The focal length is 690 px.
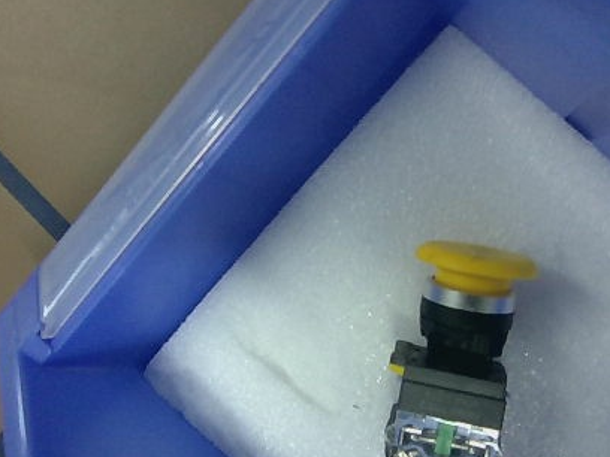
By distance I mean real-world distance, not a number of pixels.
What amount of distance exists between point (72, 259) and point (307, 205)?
0.081 metres

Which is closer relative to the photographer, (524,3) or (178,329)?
(524,3)

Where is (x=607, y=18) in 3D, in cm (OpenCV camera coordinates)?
(6.0, -4.2, 13.7)

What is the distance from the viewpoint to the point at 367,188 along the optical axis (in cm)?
24.3

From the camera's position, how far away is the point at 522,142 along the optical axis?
23.1 cm

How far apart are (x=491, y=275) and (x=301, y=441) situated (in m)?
0.098

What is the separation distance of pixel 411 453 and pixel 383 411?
0.095 feet

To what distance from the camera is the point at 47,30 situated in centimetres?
29.4

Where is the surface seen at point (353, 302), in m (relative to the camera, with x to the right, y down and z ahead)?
(0.017, 0.026, 0.244)

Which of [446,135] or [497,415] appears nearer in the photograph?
[497,415]

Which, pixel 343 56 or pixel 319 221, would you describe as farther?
pixel 319 221

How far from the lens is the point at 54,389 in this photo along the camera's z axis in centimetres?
22.2

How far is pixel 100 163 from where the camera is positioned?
11.50 inches

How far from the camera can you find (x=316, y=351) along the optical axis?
0.812 ft

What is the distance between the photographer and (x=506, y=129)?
0.761 feet

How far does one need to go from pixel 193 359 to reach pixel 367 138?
0.103 meters

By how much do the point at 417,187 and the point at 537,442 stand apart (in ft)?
0.317

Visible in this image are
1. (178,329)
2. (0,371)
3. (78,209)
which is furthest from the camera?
(78,209)

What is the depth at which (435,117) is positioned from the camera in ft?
0.777

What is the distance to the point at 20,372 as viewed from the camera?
0.722 feet

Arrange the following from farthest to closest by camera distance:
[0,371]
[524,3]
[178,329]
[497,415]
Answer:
[178,329]
[0,371]
[497,415]
[524,3]

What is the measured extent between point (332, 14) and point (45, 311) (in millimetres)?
131

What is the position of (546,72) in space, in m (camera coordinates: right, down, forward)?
(0.069, -0.045, 0.199)
